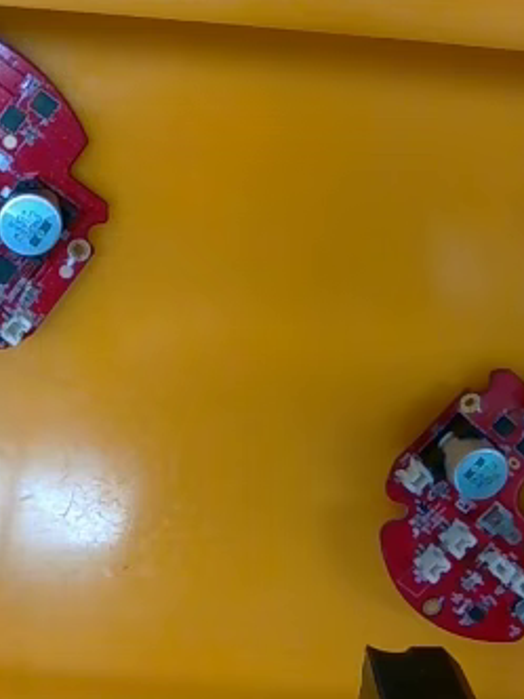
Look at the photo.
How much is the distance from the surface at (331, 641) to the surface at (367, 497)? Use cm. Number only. 6.0
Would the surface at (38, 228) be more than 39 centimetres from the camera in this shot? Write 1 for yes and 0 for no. 0
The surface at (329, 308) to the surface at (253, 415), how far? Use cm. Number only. 4.1
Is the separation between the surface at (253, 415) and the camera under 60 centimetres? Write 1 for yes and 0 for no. 1
